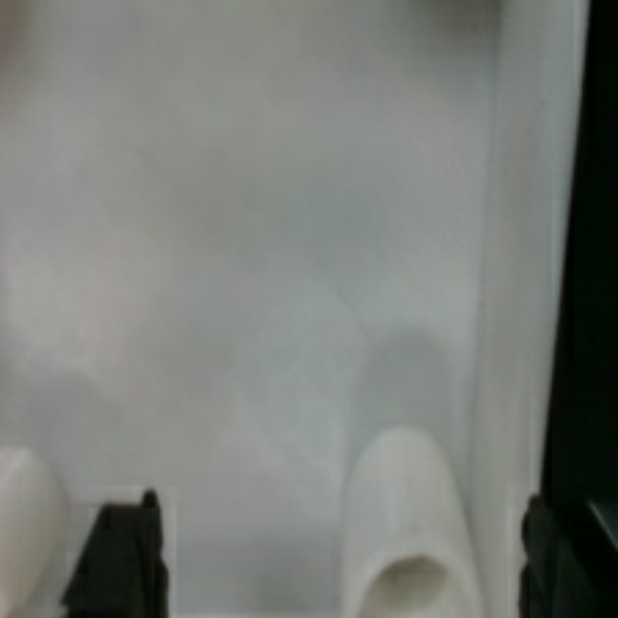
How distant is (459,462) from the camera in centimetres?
11.7

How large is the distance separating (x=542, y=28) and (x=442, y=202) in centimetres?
3.0

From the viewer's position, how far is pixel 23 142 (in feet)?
0.35

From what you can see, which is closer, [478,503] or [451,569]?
[451,569]

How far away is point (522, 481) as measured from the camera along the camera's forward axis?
120 mm

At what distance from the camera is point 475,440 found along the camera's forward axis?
0.380 feet

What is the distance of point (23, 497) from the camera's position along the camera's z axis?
121 mm

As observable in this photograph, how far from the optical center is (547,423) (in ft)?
0.39

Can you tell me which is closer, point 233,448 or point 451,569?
point 451,569

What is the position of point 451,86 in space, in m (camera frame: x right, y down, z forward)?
(0.031, -0.028, 0.100)

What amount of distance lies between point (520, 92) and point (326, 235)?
4.8cm

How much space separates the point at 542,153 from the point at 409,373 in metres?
0.04

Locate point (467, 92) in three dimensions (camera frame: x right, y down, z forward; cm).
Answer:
(3.5, -2.7, 10.0)

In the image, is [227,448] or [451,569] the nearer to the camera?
[451,569]

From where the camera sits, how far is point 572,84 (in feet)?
0.33

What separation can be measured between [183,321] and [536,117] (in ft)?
0.30

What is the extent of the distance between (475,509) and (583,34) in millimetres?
72

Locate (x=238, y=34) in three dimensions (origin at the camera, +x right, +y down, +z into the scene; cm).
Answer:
(-1.7, -3.5, 9.9)

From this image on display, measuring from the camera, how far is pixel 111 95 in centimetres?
10.4

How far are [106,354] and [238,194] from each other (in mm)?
45

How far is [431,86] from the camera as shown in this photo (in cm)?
10.0
